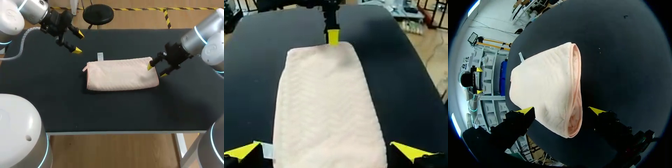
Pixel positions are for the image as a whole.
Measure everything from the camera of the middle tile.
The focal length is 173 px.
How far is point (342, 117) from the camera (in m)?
0.309
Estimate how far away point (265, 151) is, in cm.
30.5
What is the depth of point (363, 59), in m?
0.469
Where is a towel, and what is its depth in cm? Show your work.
Pixel: (324, 114)
Opposite edges: (273, 132), (373, 105)
Apparent size = √((373 - 273)² + (132 - 105)²) = 104 px
True size ≈ 20.3 cm
Depth = focal length × true size / apparent size = 173 × 20.3 / 104 = 33.8 cm
